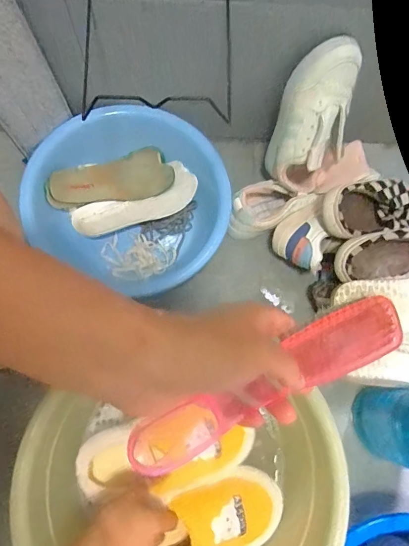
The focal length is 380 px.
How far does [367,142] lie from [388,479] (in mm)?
632

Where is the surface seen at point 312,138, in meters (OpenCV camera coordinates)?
(0.166, -0.206, 0.588)

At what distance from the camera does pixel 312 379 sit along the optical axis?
25.1cm

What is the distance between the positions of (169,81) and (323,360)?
0.50 metres

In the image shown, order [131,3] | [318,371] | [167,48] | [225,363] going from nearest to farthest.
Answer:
1. [225,363]
2. [318,371]
3. [131,3]
4. [167,48]

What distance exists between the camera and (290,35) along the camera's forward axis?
1.809 ft

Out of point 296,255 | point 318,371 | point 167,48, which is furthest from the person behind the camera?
point 296,255

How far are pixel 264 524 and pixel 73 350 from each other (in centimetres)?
49.1

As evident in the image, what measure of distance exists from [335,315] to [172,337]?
0.400 ft

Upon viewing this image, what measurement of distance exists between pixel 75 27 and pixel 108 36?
0.04m

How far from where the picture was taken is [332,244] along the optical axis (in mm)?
673

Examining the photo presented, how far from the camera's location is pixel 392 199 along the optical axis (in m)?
0.67

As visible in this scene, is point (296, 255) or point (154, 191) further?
point (154, 191)

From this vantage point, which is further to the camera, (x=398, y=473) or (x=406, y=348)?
(x=398, y=473)

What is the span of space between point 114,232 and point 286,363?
52.0 cm

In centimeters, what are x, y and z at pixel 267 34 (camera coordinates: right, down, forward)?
(8.9, -33.7, 54.1)

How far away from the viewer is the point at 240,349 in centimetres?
18.8

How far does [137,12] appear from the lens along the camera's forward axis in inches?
19.96

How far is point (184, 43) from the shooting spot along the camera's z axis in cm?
53.6

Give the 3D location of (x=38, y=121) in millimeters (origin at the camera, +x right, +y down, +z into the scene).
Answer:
(-262, -240, 606)

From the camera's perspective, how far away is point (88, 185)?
0.68 m

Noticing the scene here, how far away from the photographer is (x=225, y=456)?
56.0 cm
